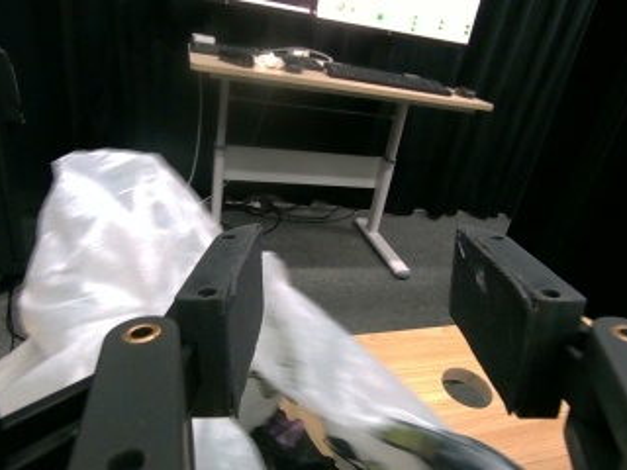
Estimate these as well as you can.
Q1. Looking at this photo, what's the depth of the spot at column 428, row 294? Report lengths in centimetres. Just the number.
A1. 169

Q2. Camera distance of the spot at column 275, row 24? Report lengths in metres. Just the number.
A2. 1.70

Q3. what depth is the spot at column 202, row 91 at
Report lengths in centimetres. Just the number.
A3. 173

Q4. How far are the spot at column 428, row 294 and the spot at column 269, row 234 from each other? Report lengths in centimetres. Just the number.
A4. 73

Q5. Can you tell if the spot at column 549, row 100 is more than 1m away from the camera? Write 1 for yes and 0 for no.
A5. 1

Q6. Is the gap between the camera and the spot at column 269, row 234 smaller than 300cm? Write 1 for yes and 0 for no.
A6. 1

